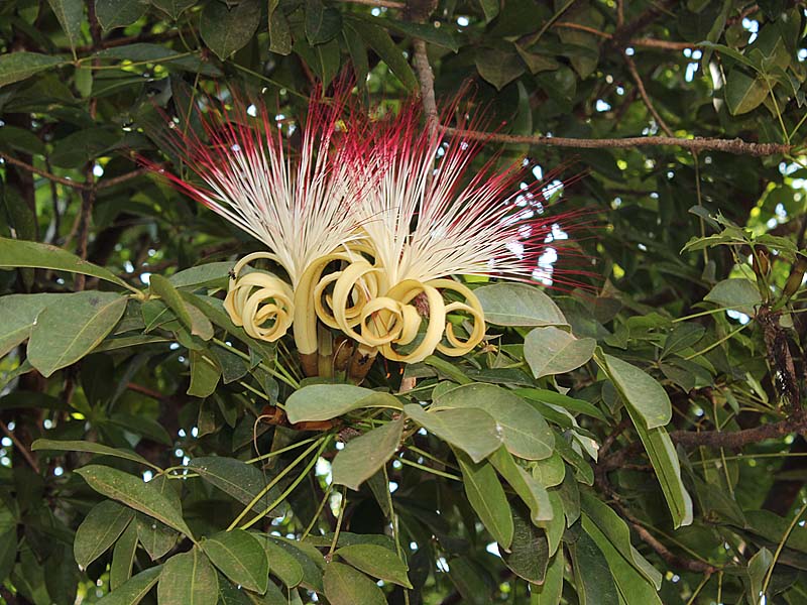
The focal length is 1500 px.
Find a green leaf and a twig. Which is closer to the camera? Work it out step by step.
Green leaf: at (89, 450), depth: about 100.2 cm
Twig: at (632, 141), depth: about 124.9 cm
Comparison: 100.2 < 124.9
Closer: green leaf
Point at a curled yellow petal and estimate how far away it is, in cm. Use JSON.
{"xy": [259, 300], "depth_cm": 100.7}
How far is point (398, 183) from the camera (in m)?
1.073
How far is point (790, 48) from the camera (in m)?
1.401
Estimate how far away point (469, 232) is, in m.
1.084
